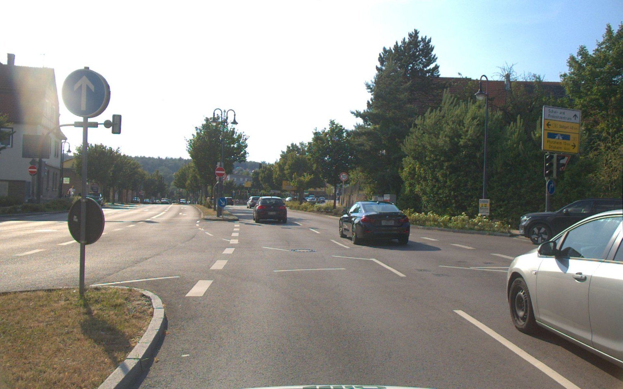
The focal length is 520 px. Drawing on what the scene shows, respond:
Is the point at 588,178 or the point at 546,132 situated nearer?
the point at 546,132

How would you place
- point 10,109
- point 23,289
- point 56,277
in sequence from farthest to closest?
point 10,109 > point 56,277 > point 23,289

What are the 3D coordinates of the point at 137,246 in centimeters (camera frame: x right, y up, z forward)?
(-518, -152, 1514)

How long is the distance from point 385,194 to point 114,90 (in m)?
32.1

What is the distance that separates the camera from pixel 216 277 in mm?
9548

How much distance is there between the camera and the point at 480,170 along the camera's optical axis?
2748cm

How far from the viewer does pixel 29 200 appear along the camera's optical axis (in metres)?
42.3

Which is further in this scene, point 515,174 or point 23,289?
point 515,174

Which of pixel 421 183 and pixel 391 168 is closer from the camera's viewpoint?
pixel 421 183

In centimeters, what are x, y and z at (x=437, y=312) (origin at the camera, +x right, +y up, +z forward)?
(165, -157, 713)

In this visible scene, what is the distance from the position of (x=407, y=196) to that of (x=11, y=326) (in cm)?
2970

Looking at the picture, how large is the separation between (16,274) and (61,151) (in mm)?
49380

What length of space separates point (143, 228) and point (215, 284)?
15593mm

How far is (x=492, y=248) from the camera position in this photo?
52.0 ft

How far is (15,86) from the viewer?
146 feet

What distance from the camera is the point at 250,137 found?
44.6 metres

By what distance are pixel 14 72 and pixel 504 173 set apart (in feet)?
139

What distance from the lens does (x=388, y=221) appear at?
16505 millimetres

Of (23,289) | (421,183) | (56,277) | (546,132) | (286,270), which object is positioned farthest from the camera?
(421,183)

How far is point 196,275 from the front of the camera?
9.80 m

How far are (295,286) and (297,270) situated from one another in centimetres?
184

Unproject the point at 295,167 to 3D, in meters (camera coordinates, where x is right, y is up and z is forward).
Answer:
(-2.66, 2.86, 66.43)

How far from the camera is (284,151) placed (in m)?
77.7
